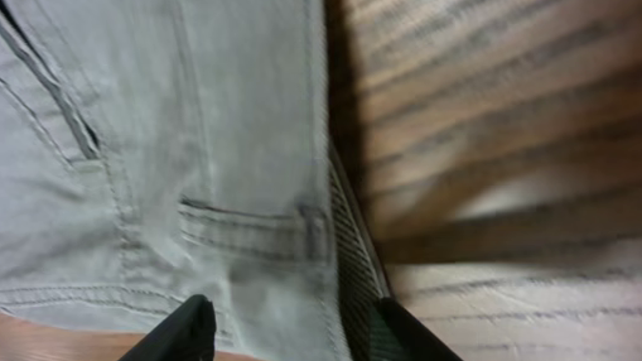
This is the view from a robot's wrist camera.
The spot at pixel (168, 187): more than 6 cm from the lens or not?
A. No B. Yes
B
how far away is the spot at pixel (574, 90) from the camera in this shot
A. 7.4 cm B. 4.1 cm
A
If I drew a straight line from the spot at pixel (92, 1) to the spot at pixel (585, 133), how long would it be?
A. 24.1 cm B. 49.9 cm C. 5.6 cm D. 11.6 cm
D
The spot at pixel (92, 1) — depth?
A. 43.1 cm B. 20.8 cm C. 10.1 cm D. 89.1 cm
C
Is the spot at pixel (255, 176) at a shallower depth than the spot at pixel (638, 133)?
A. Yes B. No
B
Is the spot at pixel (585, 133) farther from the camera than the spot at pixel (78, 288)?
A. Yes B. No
B
